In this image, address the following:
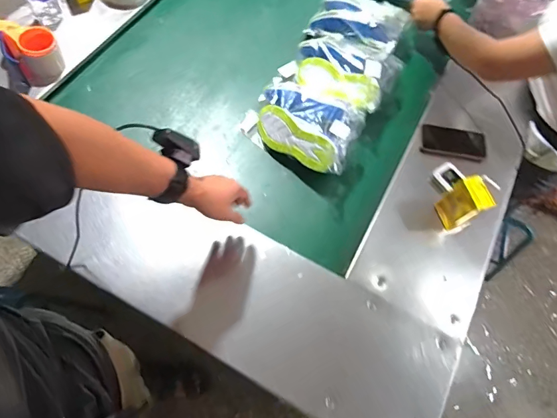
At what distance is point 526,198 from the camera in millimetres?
1112

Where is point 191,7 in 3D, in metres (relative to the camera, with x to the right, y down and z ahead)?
(-0.239, -0.552, 1.042)

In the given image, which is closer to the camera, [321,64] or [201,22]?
[321,64]

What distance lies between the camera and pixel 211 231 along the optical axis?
0.76m

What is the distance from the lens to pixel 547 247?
1.58 metres

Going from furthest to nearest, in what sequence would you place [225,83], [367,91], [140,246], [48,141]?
[225,83], [367,91], [140,246], [48,141]

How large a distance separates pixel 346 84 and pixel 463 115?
493mm

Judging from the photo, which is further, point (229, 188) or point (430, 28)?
point (430, 28)

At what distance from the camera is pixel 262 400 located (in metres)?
1.24

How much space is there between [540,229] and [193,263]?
1492 millimetres

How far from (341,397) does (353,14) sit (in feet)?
2.92

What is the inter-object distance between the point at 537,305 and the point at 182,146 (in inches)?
62.15

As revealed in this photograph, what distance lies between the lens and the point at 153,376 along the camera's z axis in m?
1.19

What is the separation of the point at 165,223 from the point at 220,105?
34.4cm

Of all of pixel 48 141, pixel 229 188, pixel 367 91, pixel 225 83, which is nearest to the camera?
pixel 48 141

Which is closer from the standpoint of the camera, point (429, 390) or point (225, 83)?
point (429, 390)

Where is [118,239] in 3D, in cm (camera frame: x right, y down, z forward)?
(-31.1, 6.0, 72.1)

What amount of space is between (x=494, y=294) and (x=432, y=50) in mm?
1015

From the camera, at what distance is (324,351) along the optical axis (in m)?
0.69

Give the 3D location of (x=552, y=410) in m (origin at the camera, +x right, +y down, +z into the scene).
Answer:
(0.965, 0.711, 1.343)

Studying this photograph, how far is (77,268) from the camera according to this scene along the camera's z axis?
68.9 cm

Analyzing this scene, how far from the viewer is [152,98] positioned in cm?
88.7

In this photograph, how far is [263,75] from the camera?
3.253 feet
